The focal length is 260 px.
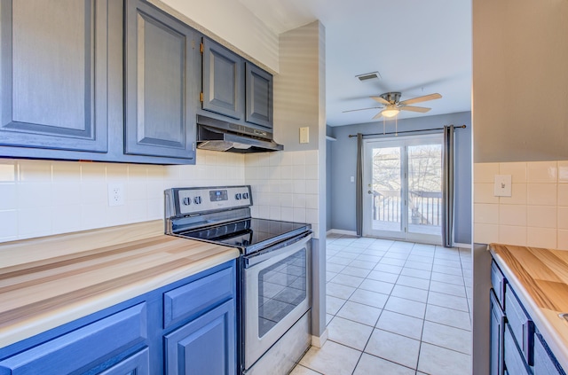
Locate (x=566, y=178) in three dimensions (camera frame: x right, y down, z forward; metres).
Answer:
(1.37, -0.04, 1.27)

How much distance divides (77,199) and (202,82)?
93 centimetres

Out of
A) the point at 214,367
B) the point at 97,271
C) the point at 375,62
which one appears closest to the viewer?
the point at 97,271

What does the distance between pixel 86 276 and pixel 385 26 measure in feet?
8.09

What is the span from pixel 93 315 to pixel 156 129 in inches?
34.4

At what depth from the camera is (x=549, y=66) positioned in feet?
4.27

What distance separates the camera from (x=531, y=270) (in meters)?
1.02

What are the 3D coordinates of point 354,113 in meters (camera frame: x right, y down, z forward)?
(1.21, -1.28, 4.49)

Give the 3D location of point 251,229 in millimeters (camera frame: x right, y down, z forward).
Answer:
(-230, 296, 1854)

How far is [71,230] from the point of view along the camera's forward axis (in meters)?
1.26

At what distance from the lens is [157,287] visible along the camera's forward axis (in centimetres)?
97

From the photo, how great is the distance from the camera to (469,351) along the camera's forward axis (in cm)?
187

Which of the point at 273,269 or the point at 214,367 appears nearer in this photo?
the point at 214,367

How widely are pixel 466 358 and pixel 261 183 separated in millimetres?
1937

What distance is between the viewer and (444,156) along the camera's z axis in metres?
4.53

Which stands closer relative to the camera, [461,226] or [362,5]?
[362,5]

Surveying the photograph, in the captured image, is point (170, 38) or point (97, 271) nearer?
point (97, 271)

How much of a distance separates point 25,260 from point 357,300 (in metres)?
2.52

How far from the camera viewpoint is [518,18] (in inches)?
53.1

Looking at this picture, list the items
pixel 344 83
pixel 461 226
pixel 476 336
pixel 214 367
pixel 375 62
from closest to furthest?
1. pixel 214 367
2. pixel 476 336
3. pixel 375 62
4. pixel 344 83
5. pixel 461 226

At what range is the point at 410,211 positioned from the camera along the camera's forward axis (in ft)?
16.3

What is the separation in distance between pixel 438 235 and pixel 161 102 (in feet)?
16.4

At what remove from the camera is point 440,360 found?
179 cm
